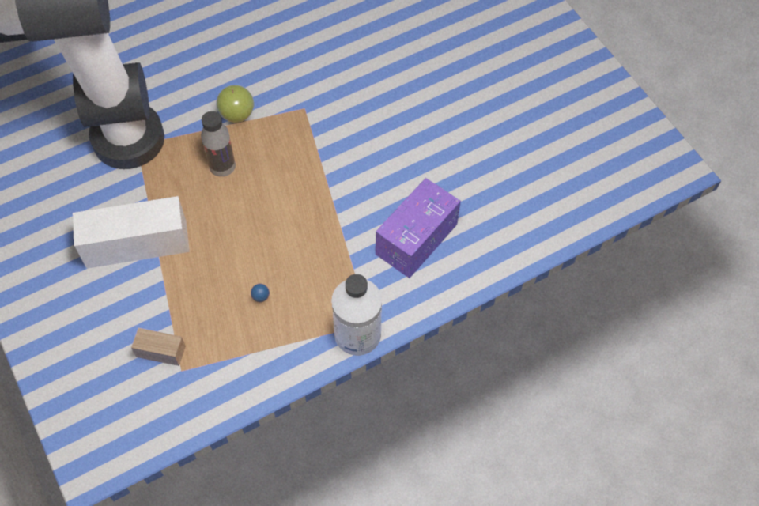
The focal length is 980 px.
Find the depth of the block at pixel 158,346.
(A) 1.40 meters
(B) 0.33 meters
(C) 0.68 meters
(A)
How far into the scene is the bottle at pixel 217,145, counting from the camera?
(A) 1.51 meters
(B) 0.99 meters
(A)
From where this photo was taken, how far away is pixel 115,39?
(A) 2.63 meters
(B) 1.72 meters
(B)
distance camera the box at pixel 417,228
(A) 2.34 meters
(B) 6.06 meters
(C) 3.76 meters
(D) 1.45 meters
(D)
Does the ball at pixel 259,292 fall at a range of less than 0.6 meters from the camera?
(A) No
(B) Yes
(A)
